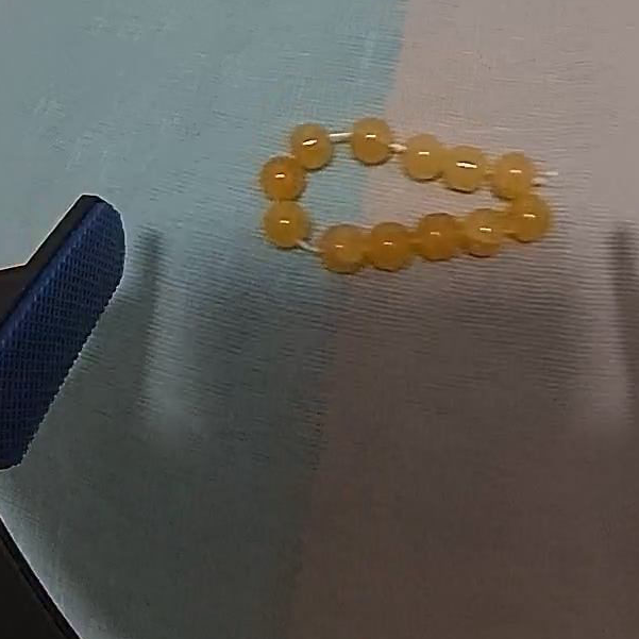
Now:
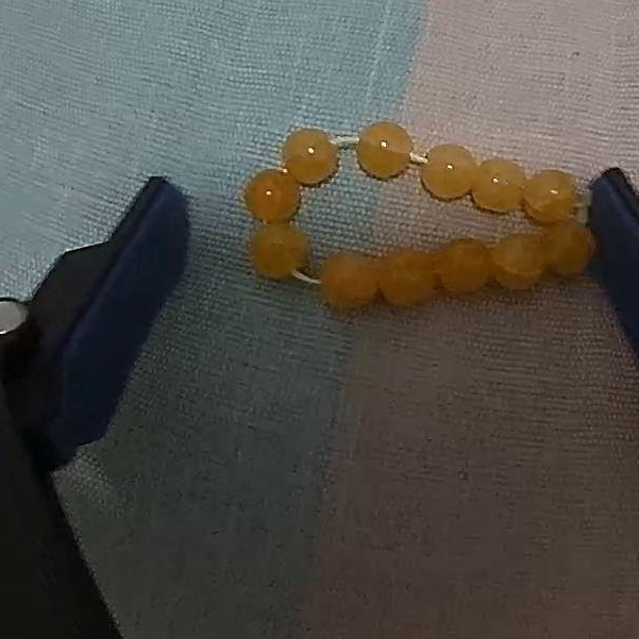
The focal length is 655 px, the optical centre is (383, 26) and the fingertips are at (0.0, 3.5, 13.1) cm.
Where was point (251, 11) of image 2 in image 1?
[256, 29]
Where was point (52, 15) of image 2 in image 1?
[83, 38]
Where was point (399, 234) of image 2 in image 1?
[384, 210]
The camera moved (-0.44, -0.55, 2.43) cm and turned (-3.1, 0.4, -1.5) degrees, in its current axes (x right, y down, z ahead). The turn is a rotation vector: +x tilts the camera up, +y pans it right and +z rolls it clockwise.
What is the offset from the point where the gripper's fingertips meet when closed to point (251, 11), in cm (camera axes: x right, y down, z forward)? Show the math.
Same point in image 1: (256, 29)
Lens distortion: small
Without the rotation = (256, 29) rotated by (3.1, -0.4, 1.5) degrees = (252, -10)
Disparity in y = -10 - 11 = -21 px
Pixels from centre = -10 - 26 = -36 px
Depth = (focal length * move down - pixels from centre * move ahead) / disparity = (655 * (-0.55) - (-36) * 2.43) / (-21) = (-360.25 - (-87.48)) / (-21) = -272.77 / (-21) = 13.0 cm
Right of the camera = (x - centre x) * depth / focal length = (251 - 383) * 13.0 / 655 = -2.6 cm
Down from the camera = (y - centre y) * depth / focal length = (11 - 26) * 13.0 / 655 = -0.3 cm
From the fingertips = (right, down, depth) - fingertips = (-2.6, -0.3, 13.0) - (0.0, 3.5, 13.1) = (-2.6, -3.8, -0.1) cm
Between the fingers? no
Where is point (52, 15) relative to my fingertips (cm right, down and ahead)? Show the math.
Same point in image 1: (83, 38)
Lens distortion: too large to triangulate
Depth: about 13.6 cm
Right of the camera: about -7.5 cm
Down from the camera: about -0.3 cm
From the fingertips = (right, down, depth) - fingertips = (-7.5, -0.3, 13.6) - (0.0, 3.5, 13.1) = (-7.5, -3.8, 0.5) cm
Between the fingers? no
